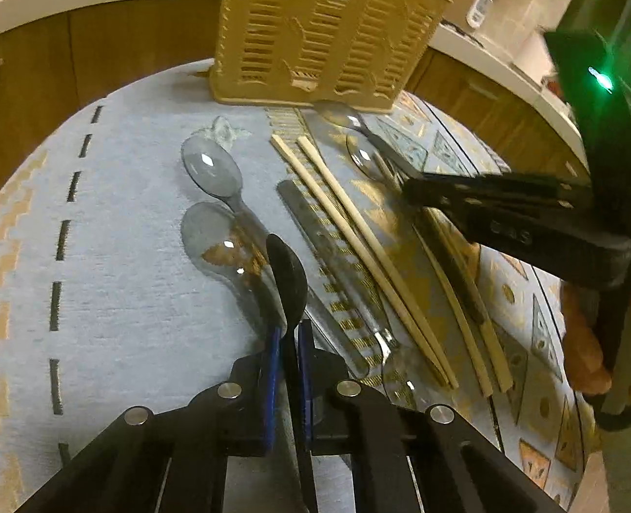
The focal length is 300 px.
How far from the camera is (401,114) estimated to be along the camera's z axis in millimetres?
294

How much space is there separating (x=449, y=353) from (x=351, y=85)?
0.23 metres

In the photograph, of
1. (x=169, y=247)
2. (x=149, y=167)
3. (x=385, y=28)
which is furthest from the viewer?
(x=385, y=28)

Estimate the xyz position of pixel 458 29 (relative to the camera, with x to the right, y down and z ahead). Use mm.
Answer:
(427, -645, 605)

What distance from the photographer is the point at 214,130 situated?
0.644ft

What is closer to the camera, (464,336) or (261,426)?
(261,426)

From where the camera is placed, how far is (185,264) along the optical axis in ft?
0.46

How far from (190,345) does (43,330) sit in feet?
0.26

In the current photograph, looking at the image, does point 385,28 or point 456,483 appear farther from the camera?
point 385,28

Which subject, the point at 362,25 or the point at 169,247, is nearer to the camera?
the point at 169,247

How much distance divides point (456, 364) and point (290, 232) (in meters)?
0.13

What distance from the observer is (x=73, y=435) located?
0.08 meters

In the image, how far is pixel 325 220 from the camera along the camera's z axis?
18.2cm

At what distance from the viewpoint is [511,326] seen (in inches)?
7.43

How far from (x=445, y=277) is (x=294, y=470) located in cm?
14.7

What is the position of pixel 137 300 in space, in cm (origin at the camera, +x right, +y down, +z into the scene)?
(-8.4, 2.1, 12.4)

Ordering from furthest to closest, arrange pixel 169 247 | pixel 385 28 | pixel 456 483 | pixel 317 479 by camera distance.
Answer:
1. pixel 385 28
2. pixel 169 247
3. pixel 317 479
4. pixel 456 483

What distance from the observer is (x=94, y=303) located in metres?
0.12

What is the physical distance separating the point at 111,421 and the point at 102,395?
0.01 m

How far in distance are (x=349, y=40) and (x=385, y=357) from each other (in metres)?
0.23

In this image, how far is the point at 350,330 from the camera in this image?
15.0 centimetres

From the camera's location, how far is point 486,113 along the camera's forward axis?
629mm

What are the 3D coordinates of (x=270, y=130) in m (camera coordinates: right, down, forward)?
(-0.033, -0.095, 0.212)
